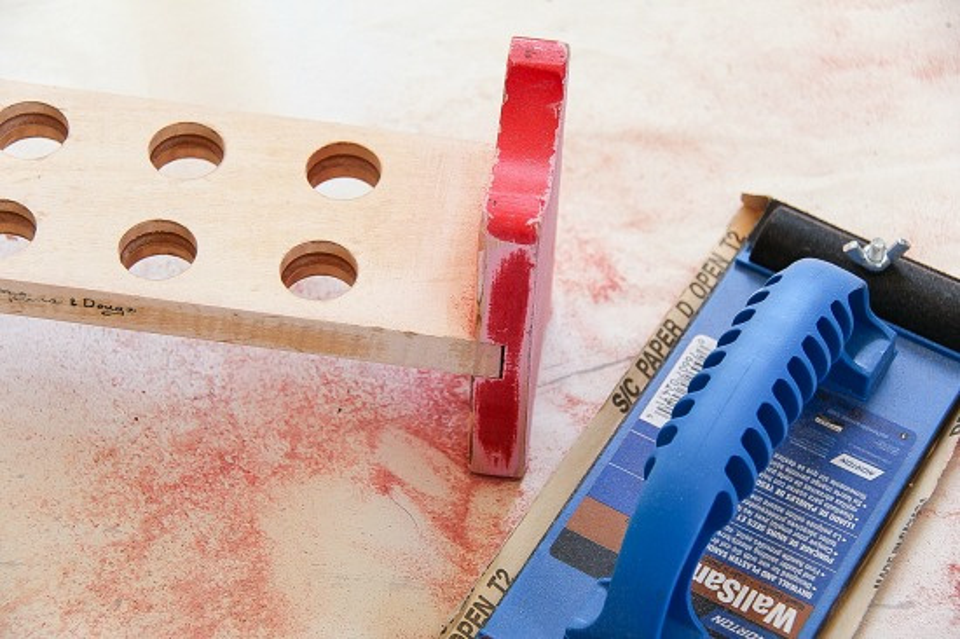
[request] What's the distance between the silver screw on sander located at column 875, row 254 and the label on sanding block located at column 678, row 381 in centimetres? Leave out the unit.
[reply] 7.1
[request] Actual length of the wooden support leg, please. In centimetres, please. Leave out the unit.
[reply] 11.9
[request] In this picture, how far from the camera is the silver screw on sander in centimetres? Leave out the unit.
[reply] 68.2
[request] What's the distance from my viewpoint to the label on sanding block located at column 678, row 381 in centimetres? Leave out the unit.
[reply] 67.9
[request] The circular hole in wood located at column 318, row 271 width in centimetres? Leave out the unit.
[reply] 2.2
